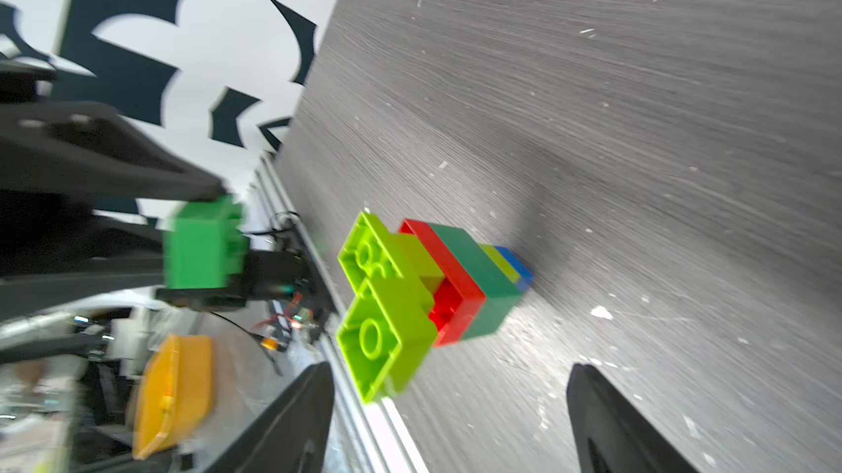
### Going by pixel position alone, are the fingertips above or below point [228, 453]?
above

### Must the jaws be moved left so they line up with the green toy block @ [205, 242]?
yes

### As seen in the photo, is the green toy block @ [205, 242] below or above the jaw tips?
above

